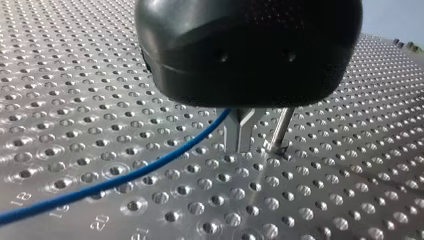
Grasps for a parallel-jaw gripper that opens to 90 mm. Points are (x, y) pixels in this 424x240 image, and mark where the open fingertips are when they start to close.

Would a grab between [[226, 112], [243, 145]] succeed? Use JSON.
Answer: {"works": false, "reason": "misses"}

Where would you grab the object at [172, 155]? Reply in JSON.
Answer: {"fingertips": [[97, 149], [246, 172]]}

